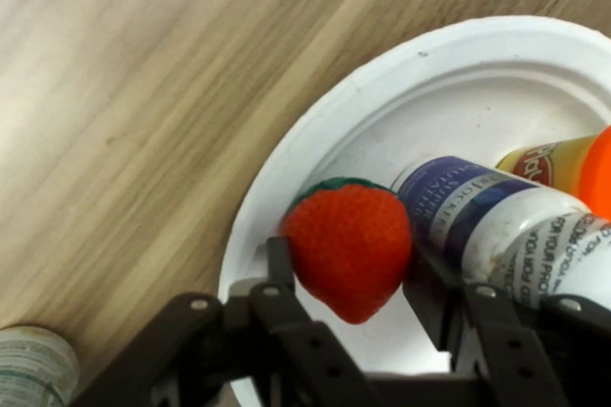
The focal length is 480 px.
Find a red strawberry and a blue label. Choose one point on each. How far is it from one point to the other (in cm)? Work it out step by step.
Red strawberry: pixel (346, 221), depth: about 15.2 cm
Blue label: pixel (453, 189), depth: about 16.6 cm
Gap in the image plane: about 4.1 cm
Depth gap = 16.6 - 15.2 = 1.4 cm
Distance = sqrt(gap in the image plane^2 + depth gap^2) = sqrt(4.1^2 + 1.4^2) = 4.3 cm
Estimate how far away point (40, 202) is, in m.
0.18
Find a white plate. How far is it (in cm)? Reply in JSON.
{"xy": [499, 84], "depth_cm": 19.0}
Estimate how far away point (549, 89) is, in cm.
19.2
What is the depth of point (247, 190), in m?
0.19
